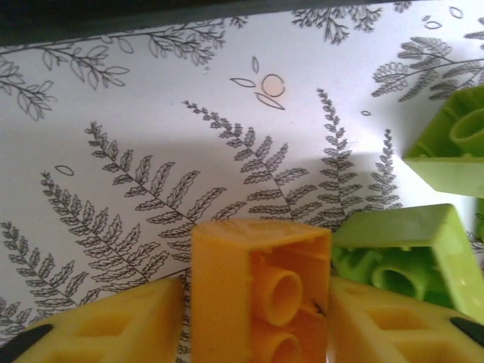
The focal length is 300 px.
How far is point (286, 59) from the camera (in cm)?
9.4
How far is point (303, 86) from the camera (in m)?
0.10
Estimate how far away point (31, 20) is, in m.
0.08
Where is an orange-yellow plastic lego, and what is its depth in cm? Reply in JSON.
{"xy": [261, 271], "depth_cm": 6.7}
